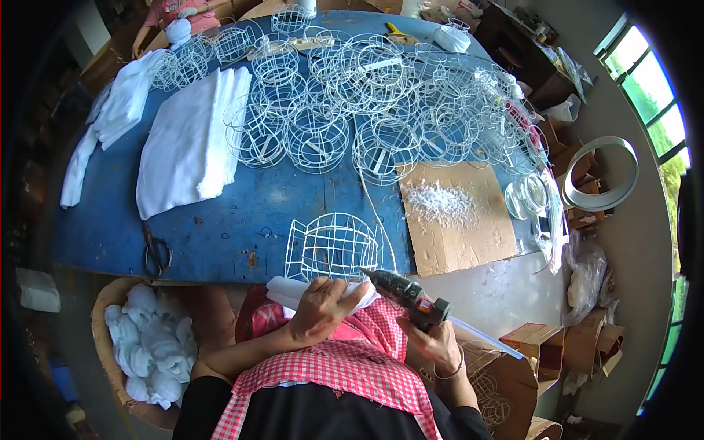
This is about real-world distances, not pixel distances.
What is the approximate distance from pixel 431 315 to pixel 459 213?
0.335m

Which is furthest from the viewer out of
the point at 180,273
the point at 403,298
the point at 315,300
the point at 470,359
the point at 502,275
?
the point at 502,275

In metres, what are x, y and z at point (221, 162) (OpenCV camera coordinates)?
(-0.292, -0.138, 0.441)

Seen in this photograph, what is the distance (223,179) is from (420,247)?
0.462 m

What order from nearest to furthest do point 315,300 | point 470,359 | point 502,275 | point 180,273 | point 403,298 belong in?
point 403,298 < point 315,300 < point 180,273 < point 470,359 < point 502,275

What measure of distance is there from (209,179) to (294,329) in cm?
35.0

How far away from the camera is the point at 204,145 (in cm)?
40.8

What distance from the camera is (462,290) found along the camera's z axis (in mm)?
1145

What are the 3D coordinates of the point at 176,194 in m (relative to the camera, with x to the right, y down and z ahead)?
(-0.382, -0.064, 0.387)

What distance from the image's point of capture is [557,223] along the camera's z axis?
49.5 centimetres

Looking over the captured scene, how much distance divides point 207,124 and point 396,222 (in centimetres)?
49.6

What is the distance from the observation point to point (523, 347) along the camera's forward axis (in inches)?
29.79

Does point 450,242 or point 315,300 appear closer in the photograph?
point 315,300

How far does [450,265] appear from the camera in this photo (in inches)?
17.89

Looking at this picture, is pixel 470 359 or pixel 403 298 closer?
pixel 403 298

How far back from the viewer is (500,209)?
50.9 centimetres

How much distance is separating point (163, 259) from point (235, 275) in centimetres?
20.6

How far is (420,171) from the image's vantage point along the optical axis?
0.513 metres

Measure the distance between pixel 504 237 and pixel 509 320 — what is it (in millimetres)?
1070

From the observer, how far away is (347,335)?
42.5 centimetres

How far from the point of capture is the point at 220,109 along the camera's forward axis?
439 mm

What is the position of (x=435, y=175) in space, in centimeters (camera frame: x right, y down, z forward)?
(20.8, -11.6, 51.2)

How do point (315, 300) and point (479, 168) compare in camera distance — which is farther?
point (479, 168)
